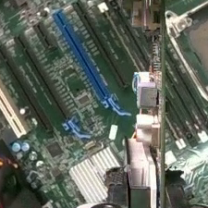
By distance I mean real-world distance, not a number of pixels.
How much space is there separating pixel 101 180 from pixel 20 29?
0.158 metres

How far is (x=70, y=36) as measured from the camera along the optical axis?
325 millimetres

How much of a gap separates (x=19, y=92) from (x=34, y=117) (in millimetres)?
27

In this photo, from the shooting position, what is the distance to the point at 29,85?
340mm

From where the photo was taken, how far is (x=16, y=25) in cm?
33.4

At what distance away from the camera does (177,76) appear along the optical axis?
0.330m

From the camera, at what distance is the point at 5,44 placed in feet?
1.106

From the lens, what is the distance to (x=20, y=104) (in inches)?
13.50

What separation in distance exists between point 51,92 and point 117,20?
8.8 centimetres

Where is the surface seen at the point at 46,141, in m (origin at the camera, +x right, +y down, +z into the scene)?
(-0.053, 0.035, 0.347)

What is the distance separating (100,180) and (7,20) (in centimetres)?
17.1

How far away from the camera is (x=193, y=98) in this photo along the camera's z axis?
0.332 meters

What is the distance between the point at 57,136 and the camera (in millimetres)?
345

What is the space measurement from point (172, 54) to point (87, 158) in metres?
0.125

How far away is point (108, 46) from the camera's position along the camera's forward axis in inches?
13.03

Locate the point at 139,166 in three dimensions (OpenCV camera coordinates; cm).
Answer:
(1.4, 2.5, 14.8)

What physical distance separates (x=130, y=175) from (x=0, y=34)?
0.777 feet

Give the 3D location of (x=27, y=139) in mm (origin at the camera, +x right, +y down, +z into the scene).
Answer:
(-71, 32, 346)
